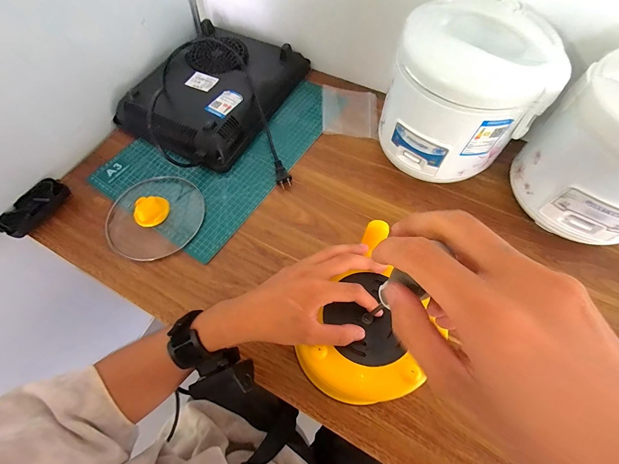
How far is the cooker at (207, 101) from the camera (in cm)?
60.7
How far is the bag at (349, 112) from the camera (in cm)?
61.3
